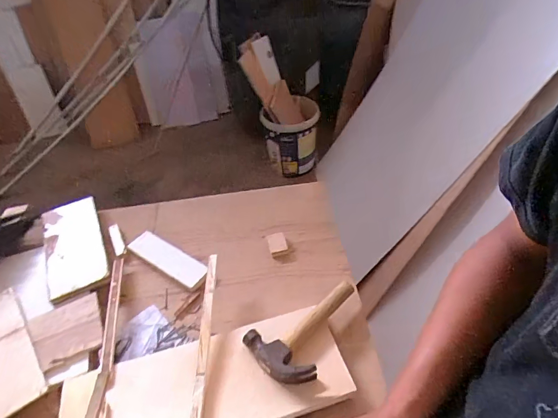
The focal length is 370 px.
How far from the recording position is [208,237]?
85.3 centimetres

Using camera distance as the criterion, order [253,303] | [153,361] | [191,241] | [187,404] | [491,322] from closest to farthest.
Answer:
[491,322], [187,404], [153,361], [253,303], [191,241]

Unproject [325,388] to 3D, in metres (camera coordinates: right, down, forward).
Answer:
(0.072, 0.277, 0.578)

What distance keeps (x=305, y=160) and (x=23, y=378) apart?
169.9 cm

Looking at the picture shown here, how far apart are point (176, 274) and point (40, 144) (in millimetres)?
2144

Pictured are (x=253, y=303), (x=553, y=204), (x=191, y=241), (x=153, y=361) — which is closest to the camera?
(x=553, y=204)

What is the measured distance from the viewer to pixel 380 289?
1.378 m

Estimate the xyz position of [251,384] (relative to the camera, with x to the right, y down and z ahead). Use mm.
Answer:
(-43, 276, 590)

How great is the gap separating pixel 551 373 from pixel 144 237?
757 millimetres

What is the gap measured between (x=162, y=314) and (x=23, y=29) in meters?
2.027

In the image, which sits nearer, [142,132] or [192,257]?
[192,257]

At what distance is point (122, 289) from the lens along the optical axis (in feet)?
2.523

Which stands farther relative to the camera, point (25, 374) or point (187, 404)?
point (25, 374)

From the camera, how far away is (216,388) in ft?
1.912

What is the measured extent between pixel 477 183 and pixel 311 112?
96.0 cm

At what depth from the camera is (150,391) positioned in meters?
0.586

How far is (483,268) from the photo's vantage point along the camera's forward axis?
1.390 ft

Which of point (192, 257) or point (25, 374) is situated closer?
point (25, 374)

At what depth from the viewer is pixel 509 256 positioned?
0.412m

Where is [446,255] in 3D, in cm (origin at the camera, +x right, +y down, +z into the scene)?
(58.1, 16.2, 129.7)

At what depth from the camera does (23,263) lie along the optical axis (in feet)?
2.714

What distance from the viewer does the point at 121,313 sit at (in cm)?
72.4

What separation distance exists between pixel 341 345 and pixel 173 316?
32.0 cm
